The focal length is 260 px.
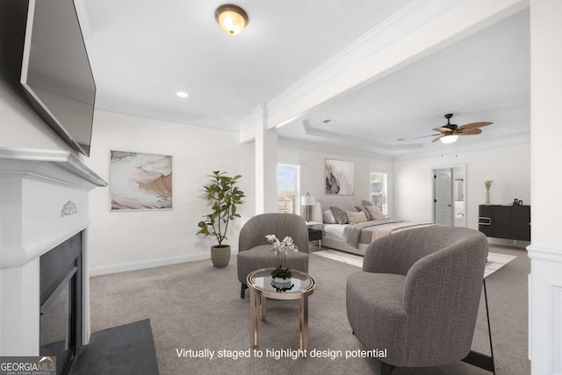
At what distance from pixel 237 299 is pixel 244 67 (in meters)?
2.55

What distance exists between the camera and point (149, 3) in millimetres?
1937

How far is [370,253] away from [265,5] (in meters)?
2.15

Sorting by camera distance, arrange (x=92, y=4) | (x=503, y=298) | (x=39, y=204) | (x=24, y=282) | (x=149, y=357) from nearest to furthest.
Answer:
(x=24, y=282) → (x=39, y=204) → (x=149, y=357) → (x=92, y=4) → (x=503, y=298)

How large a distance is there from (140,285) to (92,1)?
2.98 metres

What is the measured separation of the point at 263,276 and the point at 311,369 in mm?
801

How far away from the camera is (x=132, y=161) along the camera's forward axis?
3.98 meters

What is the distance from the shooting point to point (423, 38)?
1.96 m

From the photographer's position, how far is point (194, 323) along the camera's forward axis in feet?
7.61

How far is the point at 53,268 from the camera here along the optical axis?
48.1 inches

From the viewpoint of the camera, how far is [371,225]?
209 inches

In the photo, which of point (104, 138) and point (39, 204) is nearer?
point (39, 204)

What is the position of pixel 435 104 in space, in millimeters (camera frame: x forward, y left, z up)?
(4031, -2394, 1282)

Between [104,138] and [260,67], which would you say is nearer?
[260,67]

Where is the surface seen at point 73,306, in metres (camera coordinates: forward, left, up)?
(1.73, 1.38, -0.79)

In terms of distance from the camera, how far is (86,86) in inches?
67.6

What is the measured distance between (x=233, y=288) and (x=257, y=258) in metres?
0.74

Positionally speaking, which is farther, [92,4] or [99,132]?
[99,132]

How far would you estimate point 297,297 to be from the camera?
184 cm

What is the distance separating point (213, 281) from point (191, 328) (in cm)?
120

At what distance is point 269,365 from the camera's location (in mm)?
1742

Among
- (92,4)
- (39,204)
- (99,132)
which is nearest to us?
(39,204)

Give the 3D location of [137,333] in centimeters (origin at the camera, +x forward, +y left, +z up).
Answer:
(188, 104, -106)
